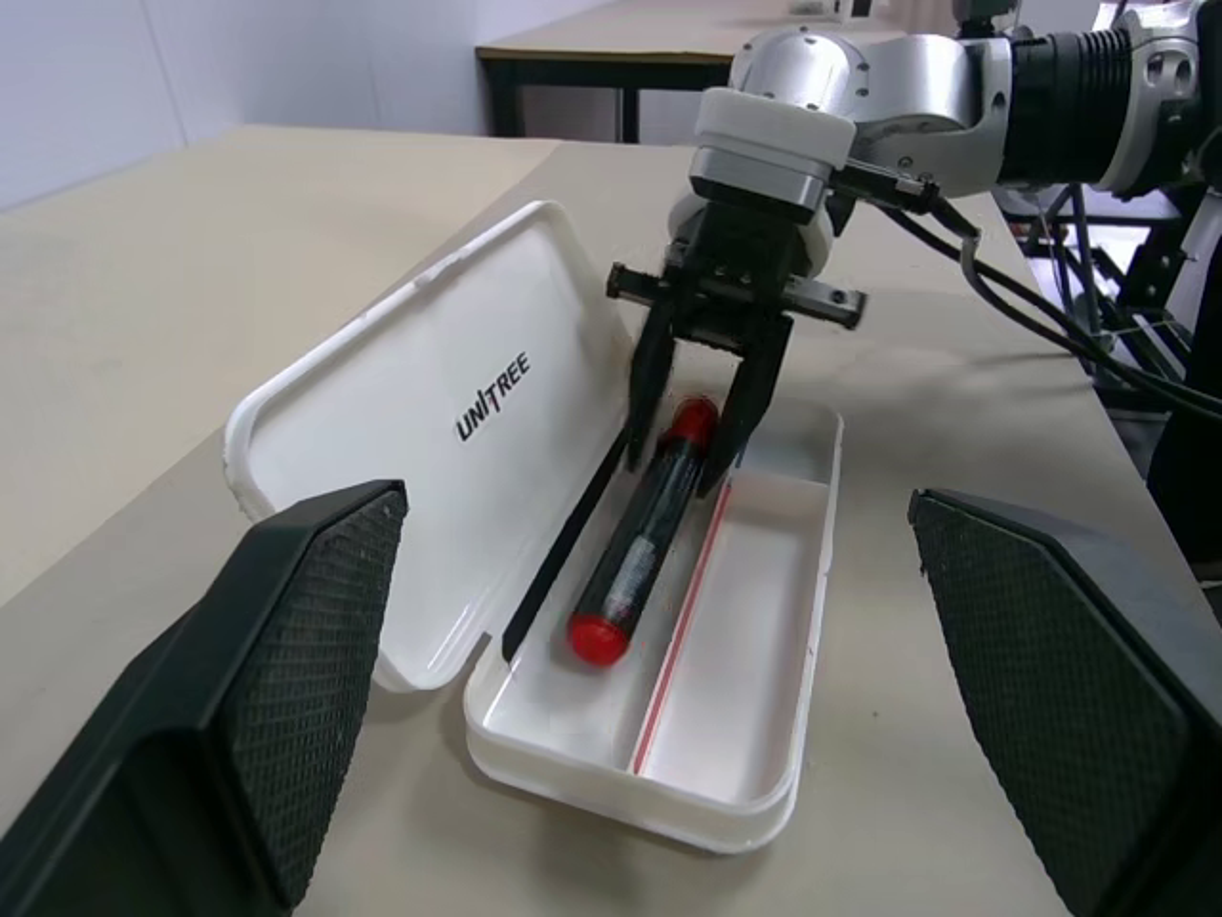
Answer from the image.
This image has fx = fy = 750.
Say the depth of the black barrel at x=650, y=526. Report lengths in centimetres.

24.9 cm

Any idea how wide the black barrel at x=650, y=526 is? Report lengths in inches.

0.7 in

